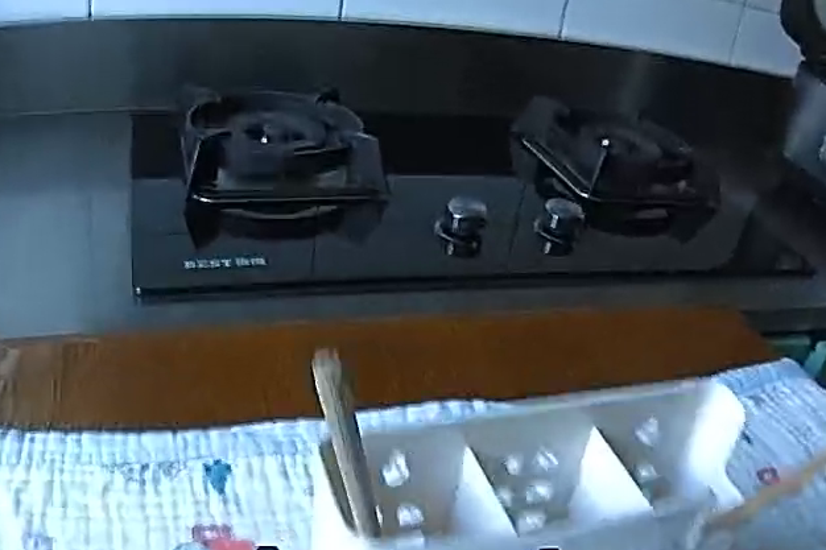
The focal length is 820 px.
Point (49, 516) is 0 millimetres above the table.
